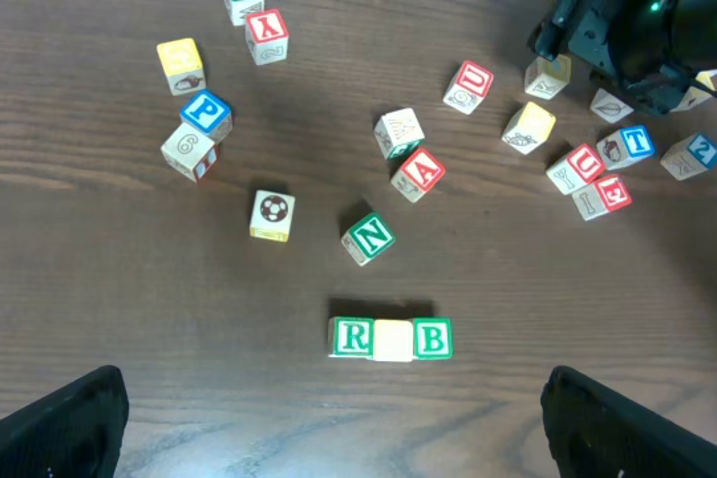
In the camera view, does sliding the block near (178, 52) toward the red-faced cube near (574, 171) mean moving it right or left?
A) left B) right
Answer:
B) right
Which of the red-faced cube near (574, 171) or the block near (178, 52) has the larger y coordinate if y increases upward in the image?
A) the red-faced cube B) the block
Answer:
B) the block
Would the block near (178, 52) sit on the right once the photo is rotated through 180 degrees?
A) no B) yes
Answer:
B) yes
